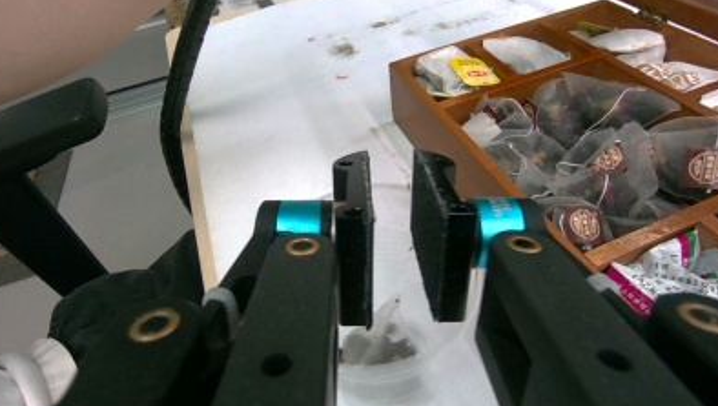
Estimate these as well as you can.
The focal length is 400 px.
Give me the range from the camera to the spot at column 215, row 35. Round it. 19 in
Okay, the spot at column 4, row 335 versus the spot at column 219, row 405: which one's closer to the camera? the spot at column 219, row 405
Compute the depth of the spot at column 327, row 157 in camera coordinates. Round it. 12 in
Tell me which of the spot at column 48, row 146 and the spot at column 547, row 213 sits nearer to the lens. the spot at column 547, row 213
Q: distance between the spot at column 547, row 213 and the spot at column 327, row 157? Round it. 7 in
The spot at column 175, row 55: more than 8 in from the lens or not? yes
